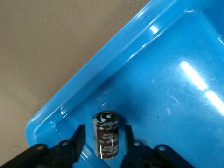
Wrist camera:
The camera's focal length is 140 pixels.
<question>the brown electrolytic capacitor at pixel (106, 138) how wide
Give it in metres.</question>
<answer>0.028 metres</answer>
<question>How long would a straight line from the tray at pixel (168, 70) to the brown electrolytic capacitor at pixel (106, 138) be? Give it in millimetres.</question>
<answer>96 millimetres</answer>
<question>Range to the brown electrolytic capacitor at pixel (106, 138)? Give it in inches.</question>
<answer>5.7 inches</answer>
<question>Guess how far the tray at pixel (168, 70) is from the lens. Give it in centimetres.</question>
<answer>13.5 centimetres</answer>
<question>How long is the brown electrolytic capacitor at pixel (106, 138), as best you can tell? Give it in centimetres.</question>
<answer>5.4 centimetres</answer>
